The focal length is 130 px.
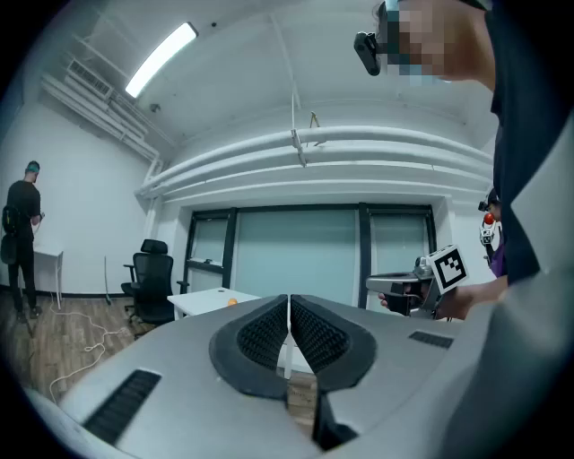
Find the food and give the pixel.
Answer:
(232, 301)

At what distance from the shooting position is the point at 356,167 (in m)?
1.178

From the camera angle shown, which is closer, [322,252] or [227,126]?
[322,252]

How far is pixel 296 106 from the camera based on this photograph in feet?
5.137

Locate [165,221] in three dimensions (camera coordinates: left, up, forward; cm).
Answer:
(223.0, 11.7, 196.0)

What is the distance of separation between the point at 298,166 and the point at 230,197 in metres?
0.914

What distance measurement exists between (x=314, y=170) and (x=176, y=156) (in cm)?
296.5

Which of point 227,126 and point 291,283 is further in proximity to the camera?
point 227,126

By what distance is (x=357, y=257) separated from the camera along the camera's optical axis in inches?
55.33

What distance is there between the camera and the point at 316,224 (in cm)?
161.4

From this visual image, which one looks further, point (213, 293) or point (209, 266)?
point (209, 266)

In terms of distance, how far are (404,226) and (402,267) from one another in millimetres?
472

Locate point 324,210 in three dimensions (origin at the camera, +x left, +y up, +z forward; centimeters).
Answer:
(-43.8, 22.2, 161.2)

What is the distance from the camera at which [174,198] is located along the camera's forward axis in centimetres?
203.5

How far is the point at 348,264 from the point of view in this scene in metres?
1.421

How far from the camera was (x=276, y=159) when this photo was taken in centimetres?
116.2

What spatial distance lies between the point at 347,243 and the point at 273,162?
1176 mm

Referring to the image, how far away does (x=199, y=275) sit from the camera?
191.3 centimetres
